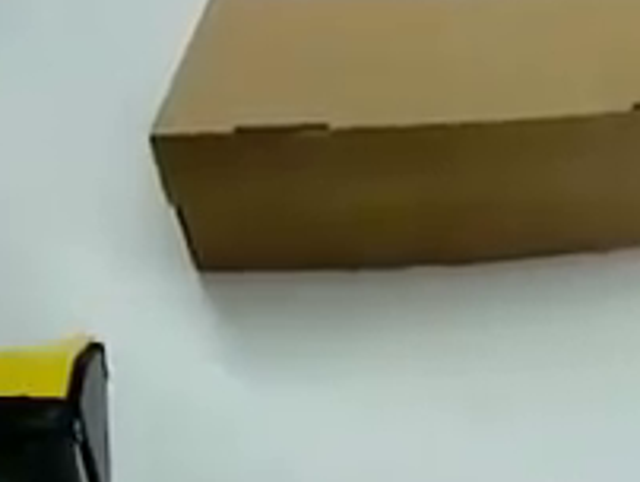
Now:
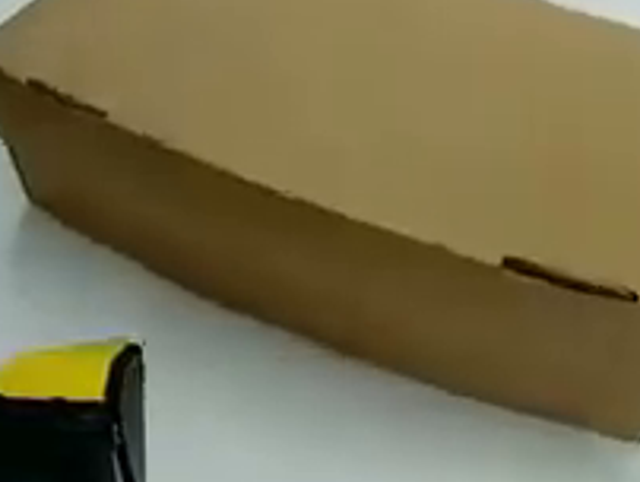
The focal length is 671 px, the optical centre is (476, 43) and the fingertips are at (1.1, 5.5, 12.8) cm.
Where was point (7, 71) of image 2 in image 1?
[205, 131]
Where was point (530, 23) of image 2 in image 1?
out of view
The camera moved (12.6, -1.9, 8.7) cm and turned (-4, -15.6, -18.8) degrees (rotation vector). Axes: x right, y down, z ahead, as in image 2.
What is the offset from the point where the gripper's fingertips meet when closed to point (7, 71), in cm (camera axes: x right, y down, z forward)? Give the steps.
Same point in image 1: (205, 131)
Lens distortion: too large to triangulate
Depth by eye ≈ 20.1 cm
Right of the camera ≈ -17.1 cm
Down from the camera ≈ 1.0 cm
Offset = (right, down, depth) - fingertips = (-17.1, 1.0, 20.1) - (1.1, 5.5, 12.8) = (-18.2, -4.5, 7.3) cm
Is that point where the fingertips would close? no
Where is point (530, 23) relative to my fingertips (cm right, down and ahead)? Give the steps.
Same point in image 1: out of view, so can't triangulate
Depth by eye ≈ 28.6 cm
Right of the camera = (x - centre x) · depth / focal length = (530 - 476) · 28.6 / 671 = 2.3 cm
Down from the camera = (y - centre y) · depth / focal length = (23 - 43) · 28.6 / 671 = -0.9 cm
Offset = (right, down, depth) - fingertips = (2.3, -0.9, 28.6) - (1.1, 5.5, 12.8) = (1.2, -6.4, 15.8) cm
Is that point where the fingertips would close? no
